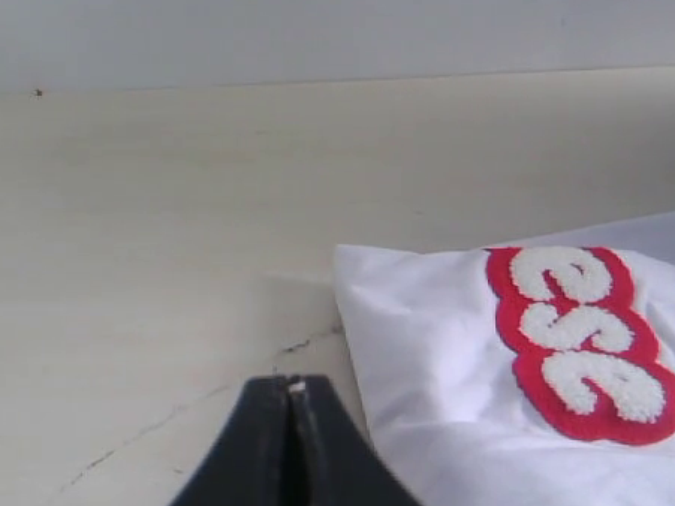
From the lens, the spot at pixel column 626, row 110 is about 61.6 centimetres away.
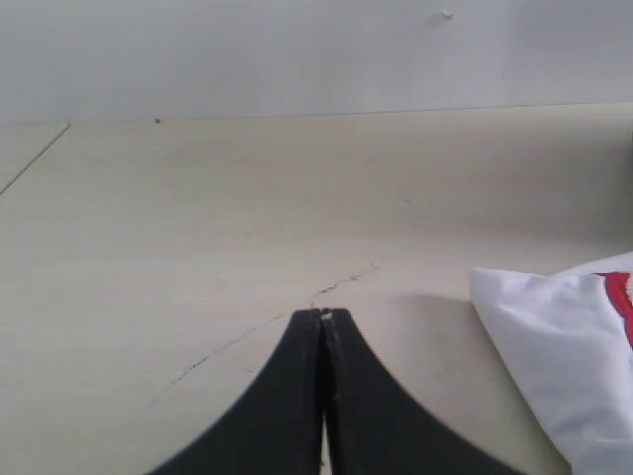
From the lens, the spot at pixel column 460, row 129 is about 62.3 centimetres away.
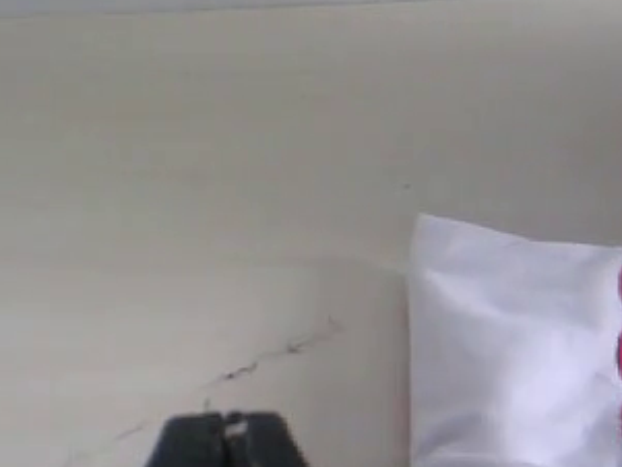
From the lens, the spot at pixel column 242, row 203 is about 48.6 centimetres away.
